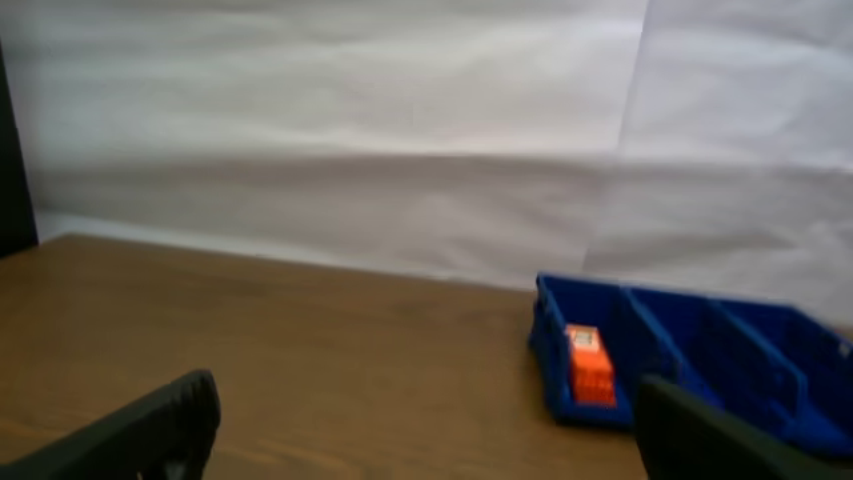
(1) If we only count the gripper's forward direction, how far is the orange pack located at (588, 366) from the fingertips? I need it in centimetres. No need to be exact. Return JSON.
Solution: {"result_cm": 25}
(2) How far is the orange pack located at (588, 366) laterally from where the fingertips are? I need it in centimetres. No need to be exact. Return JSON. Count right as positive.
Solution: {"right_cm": 15}
